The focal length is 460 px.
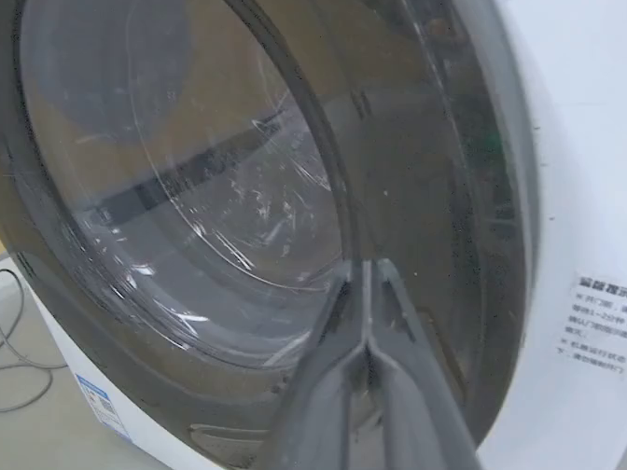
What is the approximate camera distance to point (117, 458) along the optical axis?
704 millimetres

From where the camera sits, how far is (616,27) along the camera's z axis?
148mm

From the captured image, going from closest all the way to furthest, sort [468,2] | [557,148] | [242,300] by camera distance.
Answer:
1. [468,2]
2. [557,148]
3. [242,300]

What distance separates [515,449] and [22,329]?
1026 mm

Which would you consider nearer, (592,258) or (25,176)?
(592,258)

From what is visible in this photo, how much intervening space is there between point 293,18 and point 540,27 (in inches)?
3.61

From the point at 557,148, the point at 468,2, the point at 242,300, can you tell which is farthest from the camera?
the point at 242,300

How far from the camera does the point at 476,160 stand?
15.3 centimetres

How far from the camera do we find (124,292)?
1.477ft

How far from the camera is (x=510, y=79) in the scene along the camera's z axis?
0.164 m

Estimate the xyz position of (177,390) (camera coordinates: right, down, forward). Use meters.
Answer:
(-0.121, 0.140, 0.420)

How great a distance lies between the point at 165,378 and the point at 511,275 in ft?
1.160

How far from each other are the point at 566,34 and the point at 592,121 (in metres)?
0.034

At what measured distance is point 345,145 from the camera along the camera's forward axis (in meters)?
0.186

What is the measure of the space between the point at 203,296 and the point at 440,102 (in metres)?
0.331

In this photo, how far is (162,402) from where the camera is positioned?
437 millimetres

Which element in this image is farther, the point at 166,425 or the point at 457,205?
the point at 166,425

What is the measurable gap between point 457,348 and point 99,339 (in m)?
0.379

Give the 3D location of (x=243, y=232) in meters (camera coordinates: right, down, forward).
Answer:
(-0.057, -0.002, 0.390)

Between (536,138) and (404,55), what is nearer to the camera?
(404,55)

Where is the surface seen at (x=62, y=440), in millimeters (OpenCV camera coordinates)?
(-396, 326, 744)

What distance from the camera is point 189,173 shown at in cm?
39.2

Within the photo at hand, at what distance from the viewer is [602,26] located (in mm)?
150
